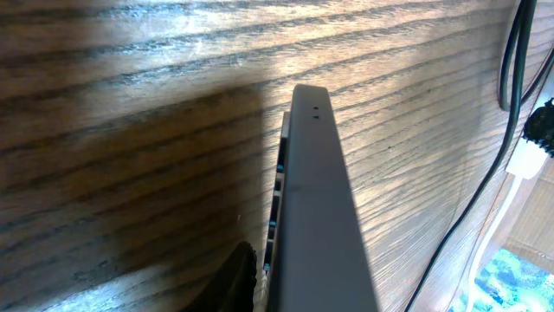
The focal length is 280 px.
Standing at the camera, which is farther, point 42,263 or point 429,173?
point 429,173

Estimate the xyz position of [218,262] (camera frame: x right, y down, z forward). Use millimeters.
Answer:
(-21, 38, 101)

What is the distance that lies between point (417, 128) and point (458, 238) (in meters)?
0.264

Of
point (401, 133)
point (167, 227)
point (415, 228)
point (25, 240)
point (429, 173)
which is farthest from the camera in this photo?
point (415, 228)

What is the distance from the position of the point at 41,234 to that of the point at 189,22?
2.30 inches

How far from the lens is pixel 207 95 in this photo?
74 mm

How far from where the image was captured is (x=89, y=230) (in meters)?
0.068

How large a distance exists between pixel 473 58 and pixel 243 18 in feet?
0.539

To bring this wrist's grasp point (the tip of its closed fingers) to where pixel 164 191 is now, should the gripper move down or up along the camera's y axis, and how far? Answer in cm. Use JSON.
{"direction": "up", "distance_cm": 2.4}

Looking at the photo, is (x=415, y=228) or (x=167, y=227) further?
(x=415, y=228)

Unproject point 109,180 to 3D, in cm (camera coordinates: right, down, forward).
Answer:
(-4.0, 0.6, 6.7)

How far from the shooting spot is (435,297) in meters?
0.402

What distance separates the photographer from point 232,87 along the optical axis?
0.078m

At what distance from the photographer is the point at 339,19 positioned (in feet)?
0.304

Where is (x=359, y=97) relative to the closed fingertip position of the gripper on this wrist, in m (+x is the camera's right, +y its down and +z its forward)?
(0.034, -0.058, 0.020)

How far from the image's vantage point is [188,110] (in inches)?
2.86

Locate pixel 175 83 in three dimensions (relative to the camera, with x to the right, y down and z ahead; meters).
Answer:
(-0.025, -0.018, 0.068)

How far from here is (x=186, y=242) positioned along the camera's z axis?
88 millimetres

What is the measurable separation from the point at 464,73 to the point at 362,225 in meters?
0.112

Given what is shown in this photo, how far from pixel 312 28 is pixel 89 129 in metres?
0.067

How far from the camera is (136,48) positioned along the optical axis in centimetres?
6.0

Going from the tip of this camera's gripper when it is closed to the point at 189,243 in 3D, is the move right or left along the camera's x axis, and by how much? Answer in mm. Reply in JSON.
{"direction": "left", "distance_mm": 27}

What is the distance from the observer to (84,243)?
69 mm

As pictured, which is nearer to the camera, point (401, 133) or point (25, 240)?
point (25, 240)

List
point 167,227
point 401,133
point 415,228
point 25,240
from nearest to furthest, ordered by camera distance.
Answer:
point 25,240 < point 167,227 < point 401,133 < point 415,228

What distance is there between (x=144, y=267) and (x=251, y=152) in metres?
0.046

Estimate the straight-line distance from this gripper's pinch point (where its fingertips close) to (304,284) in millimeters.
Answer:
61
